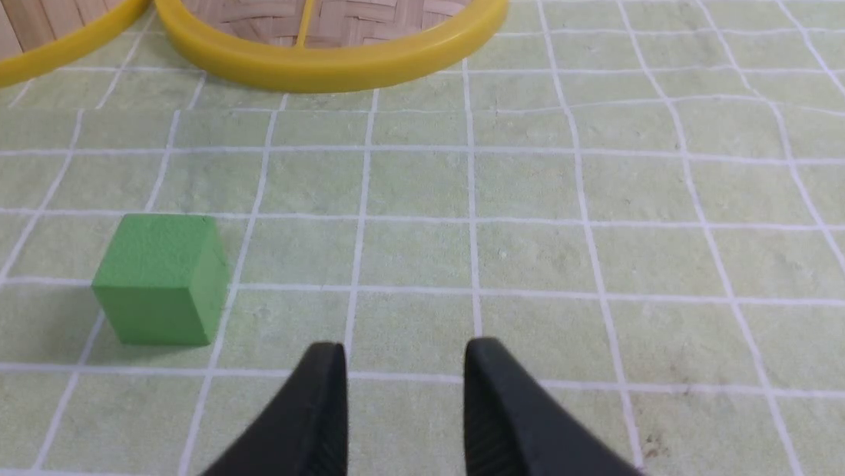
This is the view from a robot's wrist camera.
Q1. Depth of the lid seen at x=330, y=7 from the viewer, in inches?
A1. Roughly 15.2 in.

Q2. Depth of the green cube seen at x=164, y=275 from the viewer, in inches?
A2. Roughly 9.4 in.

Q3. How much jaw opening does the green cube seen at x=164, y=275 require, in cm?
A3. Roughly 5.1 cm.

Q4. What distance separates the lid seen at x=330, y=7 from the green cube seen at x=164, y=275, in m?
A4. Roughly 0.207 m.

